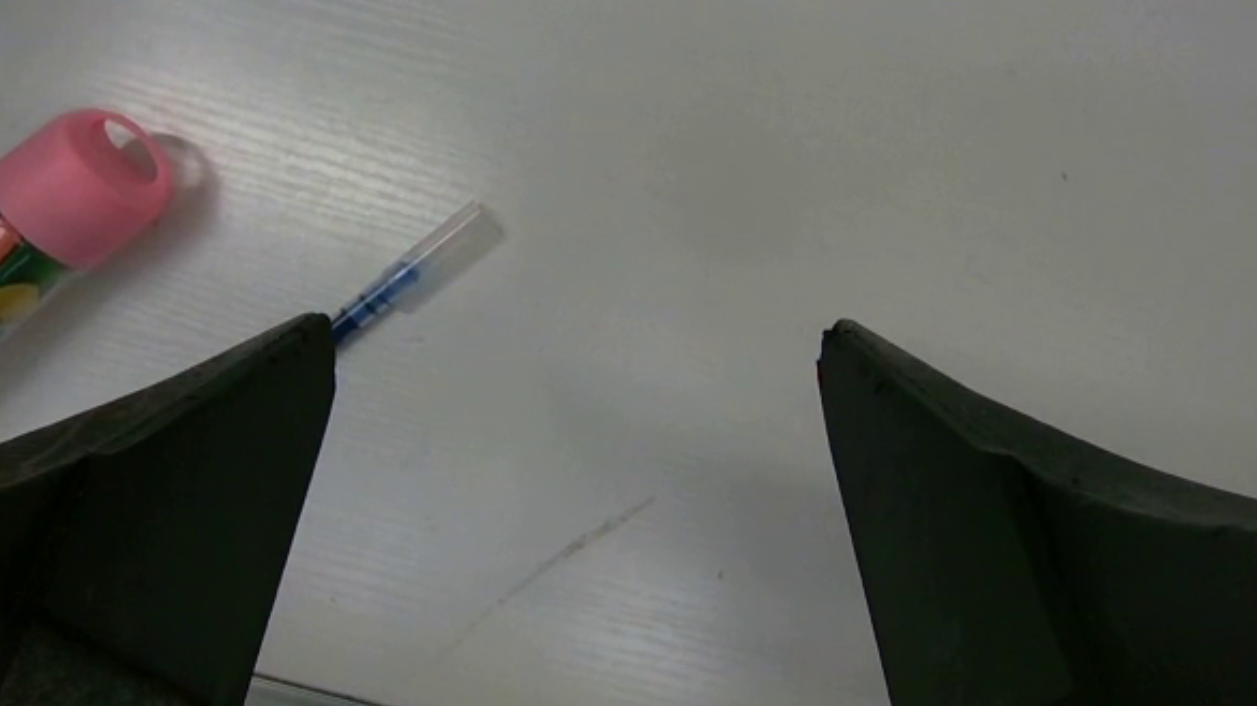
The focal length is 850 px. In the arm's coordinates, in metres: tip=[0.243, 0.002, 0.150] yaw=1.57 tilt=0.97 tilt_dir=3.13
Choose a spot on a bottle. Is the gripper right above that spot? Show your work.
Bottle: pixel (69, 196)
Where the gripper would land: (588, 324)
Error right in the picture ≈ -0.153 m
Error up in the picture ≈ 0.038 m
Picture right, in the arm's axes = (cos(yaw), sin(yaw)) = (cos(1.57), sin(1.57)) = (0.001, 1.000)
Picture up, in the arm's axes = (-sin(yaw), cos(yaw)) = (-1.000, 0.001)
Move = error right · picture right + error up · picture up = -0.153 · (0.001, 1.000) + 0.038 · (-1.000, 0.001) = (-0.038, -0.153) m
New position = tip + move = (0.243, 0.002) + (-0.038, -0.153) = (0.205, -0.151) m
Distance to move = √((-0.038)² + (-0.153)²) = 0.158 m
Lined up (within 0.02 m)? 0.158 ≥ 0.02, so no
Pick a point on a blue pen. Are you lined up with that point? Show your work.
Blue pen: pixel (470, 232)
Where the gripper would land: (588, 324)
Error right in the picture ≈ -0.040 m
Error up in the picture ≈ 0.031 m
Picture right, in the arm's axes = (cos(yaw), sin(yaw)) = (cos(1.57), sin(1.57)) = (0.001, 1.000)
Picture up, in the arm's axes = (-sin(yaw), cos(yaw)) = (-1.000, 0.001)
Move = error right · picture right + error up · picture up = -0.040 · (0.001, 1.000) + 0.031 · (-1.000, 0.001) = (-0.031, -0.040) m
New position = tip + move = (0.243, 0.002) + (-0.031, -0.040) = (0.212, -0.038) m
Distance to move = √((-0.031)² + (-0.040)²) = 0.051 m
Lined up (within 0.02 m)? 0.051 ≥ 0.02, so no
